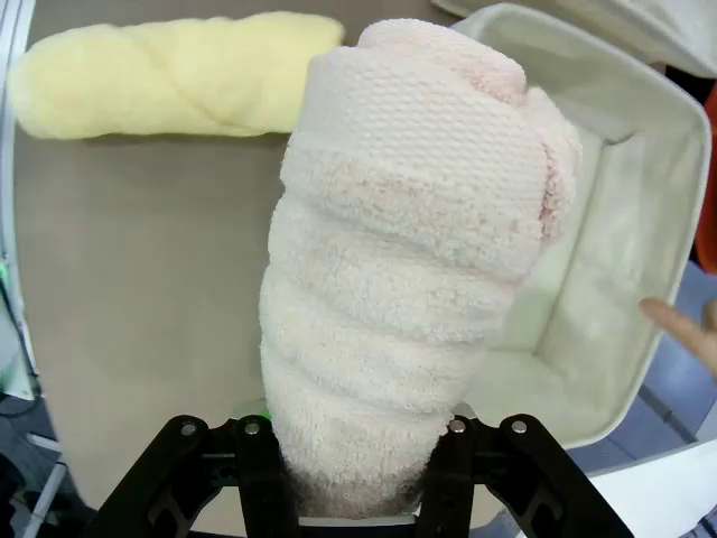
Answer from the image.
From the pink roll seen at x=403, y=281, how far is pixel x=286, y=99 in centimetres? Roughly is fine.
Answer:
18 cm
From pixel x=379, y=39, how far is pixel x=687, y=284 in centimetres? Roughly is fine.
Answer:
200 cm
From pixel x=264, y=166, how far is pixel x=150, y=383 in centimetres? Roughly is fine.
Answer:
23 cm
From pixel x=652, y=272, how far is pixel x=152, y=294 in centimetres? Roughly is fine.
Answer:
41 cm
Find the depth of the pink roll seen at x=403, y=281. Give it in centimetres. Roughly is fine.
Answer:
8 cm
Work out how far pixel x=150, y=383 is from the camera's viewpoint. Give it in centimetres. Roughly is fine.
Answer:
34 cm
